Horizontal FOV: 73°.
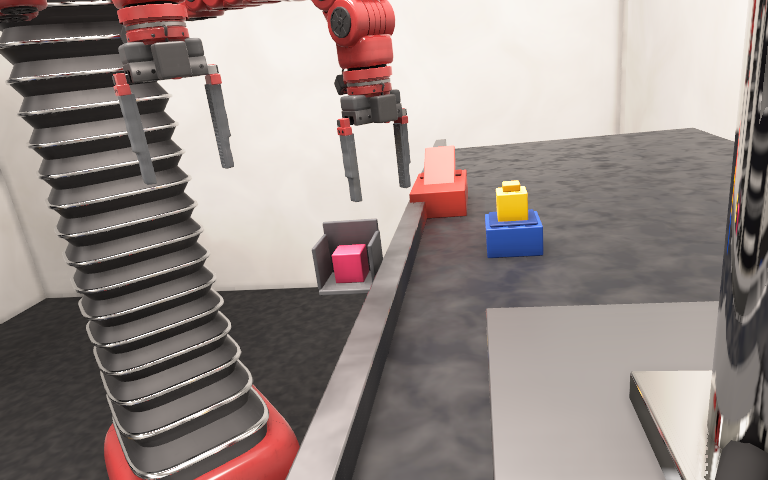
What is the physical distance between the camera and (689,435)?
0.310m

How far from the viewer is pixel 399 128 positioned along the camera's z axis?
785 mm

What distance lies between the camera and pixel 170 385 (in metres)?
1.330

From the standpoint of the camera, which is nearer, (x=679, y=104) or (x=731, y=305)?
(x=731, y=305)

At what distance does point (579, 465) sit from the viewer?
32.7 centimetres

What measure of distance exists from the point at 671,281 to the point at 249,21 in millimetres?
2399

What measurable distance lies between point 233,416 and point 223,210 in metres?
1.660

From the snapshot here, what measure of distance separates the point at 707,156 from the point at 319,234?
2.001 meters

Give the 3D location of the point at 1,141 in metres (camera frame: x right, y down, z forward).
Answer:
(-2.127, -0.548, 2.913)

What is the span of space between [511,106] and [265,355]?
5.159 ft

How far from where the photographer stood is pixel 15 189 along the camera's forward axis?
3003 mm

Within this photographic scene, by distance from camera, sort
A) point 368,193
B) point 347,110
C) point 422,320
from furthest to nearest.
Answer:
point 368,193 → point 347,110 → point 422,320

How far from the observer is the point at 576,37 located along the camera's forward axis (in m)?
2.281

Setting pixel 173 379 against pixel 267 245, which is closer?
pixel 173 379

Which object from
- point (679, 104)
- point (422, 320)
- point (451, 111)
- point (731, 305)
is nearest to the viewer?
point (731, 305)

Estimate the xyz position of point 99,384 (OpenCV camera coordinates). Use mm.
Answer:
(-1186, 602, 2184)

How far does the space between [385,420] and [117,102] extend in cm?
110.4

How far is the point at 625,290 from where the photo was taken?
1.801ft

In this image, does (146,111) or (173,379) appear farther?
(173,379)

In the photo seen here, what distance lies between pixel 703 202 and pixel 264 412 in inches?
44.98

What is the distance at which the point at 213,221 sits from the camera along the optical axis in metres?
2.866

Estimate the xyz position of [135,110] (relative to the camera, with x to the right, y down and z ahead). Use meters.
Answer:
(-0.269, -0.140, 0.567)

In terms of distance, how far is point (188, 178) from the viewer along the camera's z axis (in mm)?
1346
